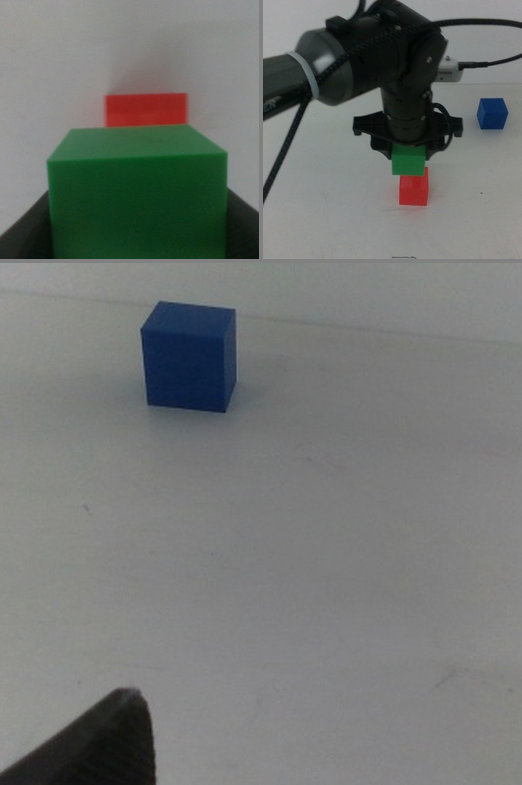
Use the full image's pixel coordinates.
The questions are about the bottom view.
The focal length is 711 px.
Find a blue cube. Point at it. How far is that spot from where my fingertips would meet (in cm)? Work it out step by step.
Where the fingertips would meet: at (367, 742), depth ≈ 11.9 cm
Blue cube: at (187, 356), depth ≈ 44.9 cm
Forward = object depth − fingertip depth = 44.9 − 11.9 = 33.0 cm
Right of the fingertips ≈ -9.3 cm
Down from the fingertips ≈ -15.4 cm
Straight-line distance = √(forward² + right² + down²) = √(33.0² + (-9.3)² + (-15.4)²) = 37.6 cm
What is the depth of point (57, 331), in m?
0.553
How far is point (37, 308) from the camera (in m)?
0.587
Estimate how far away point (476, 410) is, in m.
0.517
